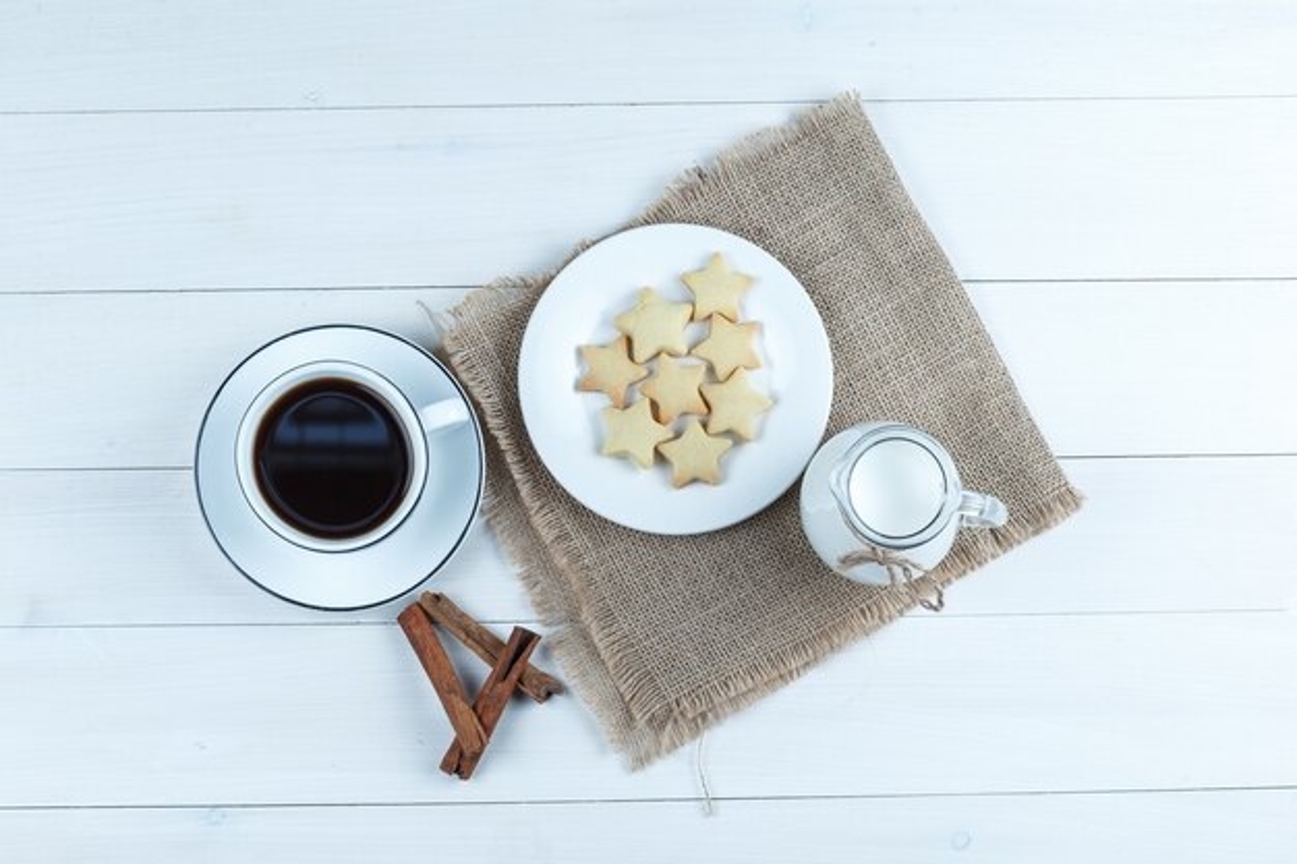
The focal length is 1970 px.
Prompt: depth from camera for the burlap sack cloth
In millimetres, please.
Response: About 1056 mm

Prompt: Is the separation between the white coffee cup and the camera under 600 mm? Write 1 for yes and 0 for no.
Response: 0

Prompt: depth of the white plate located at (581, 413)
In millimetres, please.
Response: About 1043 mm

